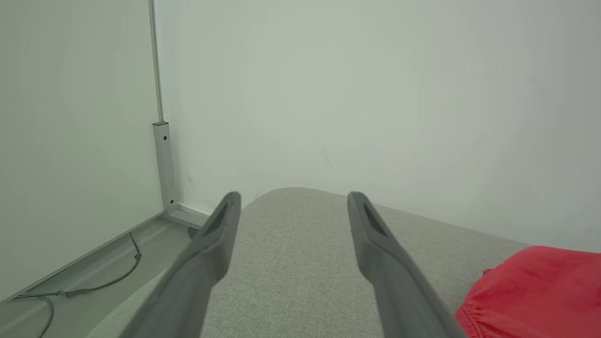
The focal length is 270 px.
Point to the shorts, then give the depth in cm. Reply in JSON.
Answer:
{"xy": [557, 296], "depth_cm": 20.7}

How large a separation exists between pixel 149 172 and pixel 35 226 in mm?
279

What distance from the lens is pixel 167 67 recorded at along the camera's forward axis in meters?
0.708

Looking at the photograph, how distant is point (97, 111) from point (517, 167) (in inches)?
34.20

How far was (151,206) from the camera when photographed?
0.776 metres

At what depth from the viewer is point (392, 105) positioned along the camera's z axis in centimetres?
55.7

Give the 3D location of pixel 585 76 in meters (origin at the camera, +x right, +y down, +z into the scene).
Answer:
(0.468, -0.153, 0.437)

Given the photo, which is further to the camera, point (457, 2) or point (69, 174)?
point (69, 174)

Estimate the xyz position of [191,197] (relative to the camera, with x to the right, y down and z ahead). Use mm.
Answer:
(-348, 91, 852)

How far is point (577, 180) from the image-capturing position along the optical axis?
482mm

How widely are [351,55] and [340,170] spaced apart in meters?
0.252

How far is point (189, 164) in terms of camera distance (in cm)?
81.0

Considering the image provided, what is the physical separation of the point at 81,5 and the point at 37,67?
0.150m

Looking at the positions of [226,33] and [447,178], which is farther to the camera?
[226,33]

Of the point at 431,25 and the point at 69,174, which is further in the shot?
the point at 69,174

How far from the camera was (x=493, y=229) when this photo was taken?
0.557 m

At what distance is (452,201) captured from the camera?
0.570 m

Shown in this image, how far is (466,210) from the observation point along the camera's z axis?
1.856 feet

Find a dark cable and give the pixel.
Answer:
[75,292]
